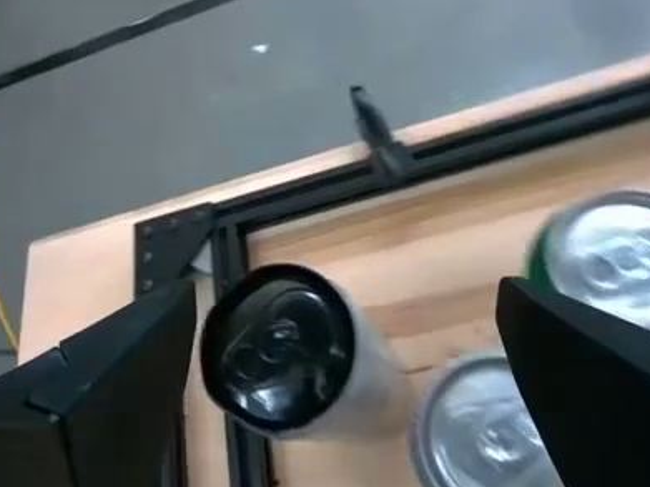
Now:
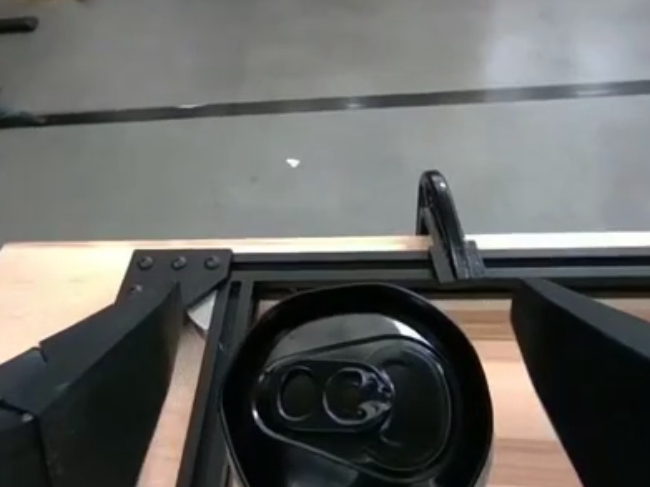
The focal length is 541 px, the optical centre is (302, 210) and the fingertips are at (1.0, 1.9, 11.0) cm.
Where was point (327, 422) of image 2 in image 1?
[269, 367]
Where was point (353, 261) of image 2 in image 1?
[308, 184]
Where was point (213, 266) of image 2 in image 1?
[199, 221]
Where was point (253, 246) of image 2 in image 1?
[228, 191]
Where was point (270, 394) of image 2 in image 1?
[231, 366]
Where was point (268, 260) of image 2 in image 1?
[241, 202]
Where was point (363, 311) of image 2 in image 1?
[276, 279]
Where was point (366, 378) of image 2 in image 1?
[280, 333]
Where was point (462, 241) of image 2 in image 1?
[391, 144]
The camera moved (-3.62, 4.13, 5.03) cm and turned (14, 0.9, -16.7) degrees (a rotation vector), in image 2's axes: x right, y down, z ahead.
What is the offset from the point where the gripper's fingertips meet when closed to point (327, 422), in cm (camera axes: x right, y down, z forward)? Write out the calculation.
In image 1: (269, 367)
Lens distortion: small
Corrected for the turn = (269, 367) rotated by (-14, -0.9, 16.7) degrees = (187, 503)
Parallax in x = 187 − 327 = -140 px
Pixels from centre = 187 − 302 = -115 px
Depth = (focal length × move right − pixels from centre × move ahead) / parallax = (541 × (-3.62) − (-115) × 5.03) / (-140) = (-1958.42 − (-578.45)) / (-140) = -1379.97 / (-140) = 9.9 cm
Right of the camera = (x − centre x) × depth / focal length = (327 − 302) × 9.9 / 541 = 0.5 cm
Down from the camera = (y − centre y) × depth / focal length = (422 − 210) × 9.9 / 541 = 3.9 cm
From the fingertips = (right, down, depth) − fingertips = (0.5, 3.9, 9.9) − (1.0, 1.9, 11.0) = (-0.5, 2.0, -1.1) cm
Between the fingers? maybe
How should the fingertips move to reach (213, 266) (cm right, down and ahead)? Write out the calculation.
In image 1: (199, 221)
Lens distortion: small
Corrected for the turn = (199, 221) rotated by (-14, -0.9, 16.7) degrees = (169, 322)
Parallax in y = 322 − 266 = 56 px
Pixels from centre = 322 − 210 = 112 px
Depth = (focal length × move down − pixels from centre × move ahead) / parallax = (541 × 4.13 − 112 × 5.03) / 56 = (2234.33 − 563.36) / 56 = 1670.97 / 56 = 29.8 cm
Right of the camera = (x − centre x) × depth / focal length = (213 − 302) × 29.8 / 541 = -4.9 cm
Down from the camera = (y − centre y) × depth / focal length = (266 − 210) × 29.8 / 541 = 3.1 cm
From the fingertips = (right, down, depth) − fingertips = (-4.9, 3.1, 29.8) − (1.0, 1.9, 11.0) = (-5.9, 1.2, 18.8) cm
Between the fingers? no
